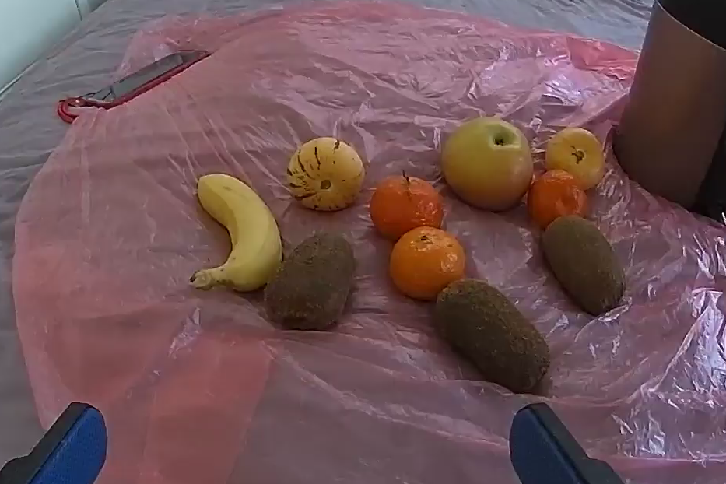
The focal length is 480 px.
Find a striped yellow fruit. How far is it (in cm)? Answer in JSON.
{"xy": [325, 173], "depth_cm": 31.6}
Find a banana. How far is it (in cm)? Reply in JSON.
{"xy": [241, 231], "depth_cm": 29.9}
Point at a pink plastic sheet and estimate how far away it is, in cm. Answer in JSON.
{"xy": [378, 482], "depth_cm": 18.5}
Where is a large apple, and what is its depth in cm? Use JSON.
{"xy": [487, 162], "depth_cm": 30.4}
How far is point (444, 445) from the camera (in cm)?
19.4
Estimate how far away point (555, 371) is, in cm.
22.5
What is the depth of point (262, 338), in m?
0.247
